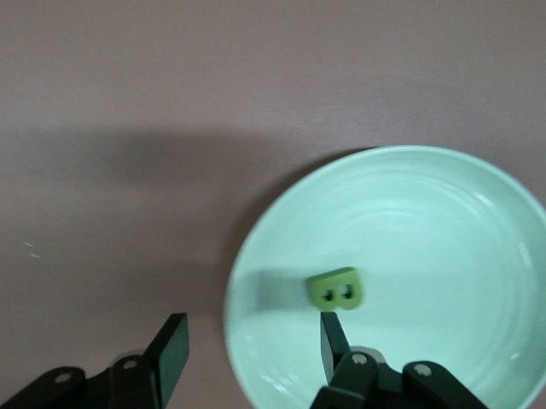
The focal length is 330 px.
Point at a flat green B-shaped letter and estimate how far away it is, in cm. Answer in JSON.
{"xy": [338, 290], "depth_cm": 20.0}
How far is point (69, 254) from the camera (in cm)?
20.3
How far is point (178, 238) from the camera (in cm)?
20.4
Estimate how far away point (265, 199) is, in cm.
20.1
